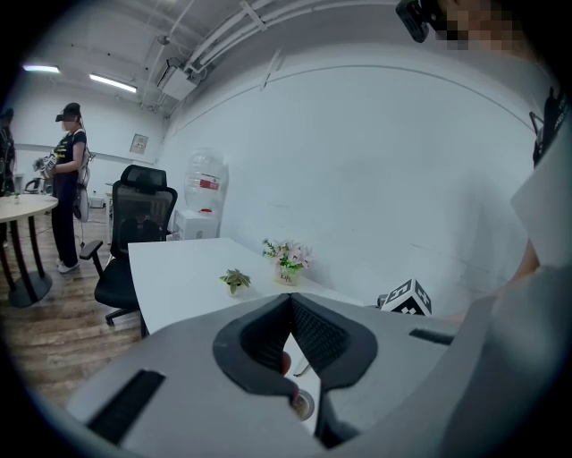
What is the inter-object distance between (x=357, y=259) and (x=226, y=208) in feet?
3.205

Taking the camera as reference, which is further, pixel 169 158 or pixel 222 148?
pixel 169 158

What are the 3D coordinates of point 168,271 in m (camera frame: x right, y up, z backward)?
(-0.415, -0.151, -0.372)

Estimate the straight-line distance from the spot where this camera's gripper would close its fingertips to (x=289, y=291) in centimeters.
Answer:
43.3

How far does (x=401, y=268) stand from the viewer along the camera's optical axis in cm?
48.2

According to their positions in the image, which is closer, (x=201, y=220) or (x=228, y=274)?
(x=228, y=274)

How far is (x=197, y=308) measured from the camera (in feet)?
0.944

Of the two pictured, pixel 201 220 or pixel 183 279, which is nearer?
pixel 183 279

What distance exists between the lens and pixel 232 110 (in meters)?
1.078

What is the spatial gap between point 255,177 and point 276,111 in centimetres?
54.0

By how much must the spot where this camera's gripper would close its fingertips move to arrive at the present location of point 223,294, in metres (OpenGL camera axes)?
(-0.205, -0.155, -0.266)

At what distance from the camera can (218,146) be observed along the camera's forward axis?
1140mm

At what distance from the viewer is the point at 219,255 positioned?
0.623 metres

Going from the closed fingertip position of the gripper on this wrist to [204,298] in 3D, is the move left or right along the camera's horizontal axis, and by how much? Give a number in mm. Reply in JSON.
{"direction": "left", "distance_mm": 249}

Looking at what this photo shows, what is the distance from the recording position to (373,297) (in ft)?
1.752

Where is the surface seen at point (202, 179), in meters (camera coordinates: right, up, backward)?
(-0.620, 0.361, -0.865)

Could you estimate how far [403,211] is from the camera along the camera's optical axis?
19.10 inches

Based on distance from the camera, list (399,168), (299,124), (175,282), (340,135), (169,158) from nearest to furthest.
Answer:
(175,282), (399,168), (340,135), (299,124), (169,158)

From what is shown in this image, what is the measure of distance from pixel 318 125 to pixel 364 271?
0.828 m

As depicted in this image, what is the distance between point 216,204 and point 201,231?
0.258 m

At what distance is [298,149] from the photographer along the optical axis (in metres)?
0.728

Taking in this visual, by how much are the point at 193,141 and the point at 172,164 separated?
35.27 inches

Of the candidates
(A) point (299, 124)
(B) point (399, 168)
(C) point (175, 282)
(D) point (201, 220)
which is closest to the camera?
(C) point (175, 282)

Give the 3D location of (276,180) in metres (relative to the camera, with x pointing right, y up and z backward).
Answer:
(-0.063, 0.296, -0.798)

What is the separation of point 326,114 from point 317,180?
0.426 metres

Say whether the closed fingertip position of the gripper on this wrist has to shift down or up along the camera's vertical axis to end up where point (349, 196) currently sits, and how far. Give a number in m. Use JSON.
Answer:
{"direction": "up", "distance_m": 0.207}

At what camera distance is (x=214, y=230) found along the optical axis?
1032 mm
